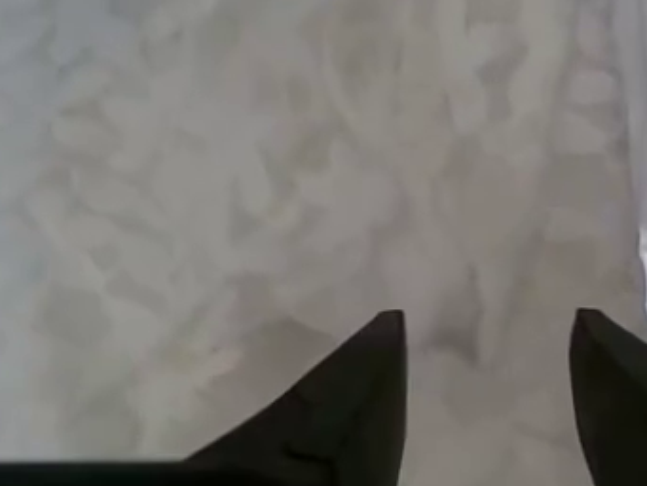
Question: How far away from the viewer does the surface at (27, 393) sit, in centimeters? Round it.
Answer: Looks like 19 cm.

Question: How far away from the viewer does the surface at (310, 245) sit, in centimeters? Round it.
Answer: Looks like 17 cm.

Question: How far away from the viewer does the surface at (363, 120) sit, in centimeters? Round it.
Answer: Looks like 17 cm.

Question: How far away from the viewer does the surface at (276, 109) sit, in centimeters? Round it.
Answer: Looks like 18 cm.

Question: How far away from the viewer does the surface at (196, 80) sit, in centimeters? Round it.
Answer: Looks like 19 cm.

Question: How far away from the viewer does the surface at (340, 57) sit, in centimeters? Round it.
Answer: Looks like 18 cm.

